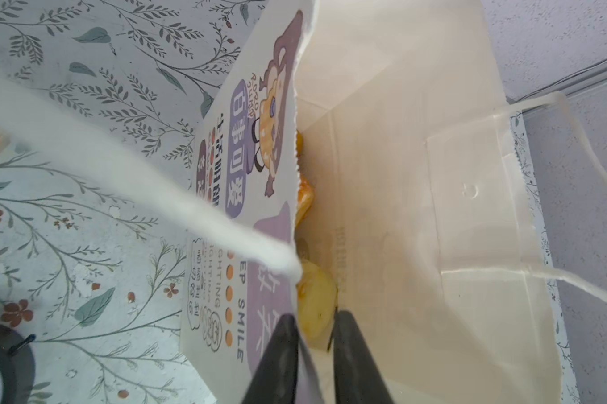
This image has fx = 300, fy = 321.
How far is the paper bag seen at (403, 102) displaced sideways from the gripper fingers? Use cm. Answer in JSON. Use signs: + is right. Answer: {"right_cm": 6.5}
wrist camera vertical offset from the tool axis to the paper bag seen at (403, 102)
Use cm. Answer in JSON. Use signs: + is up. Answer: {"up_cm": 2.3}
Report the depth value at the paper bag seen at (403, 102). Use cm. Answer in JSON. Answer: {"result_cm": 22.2}
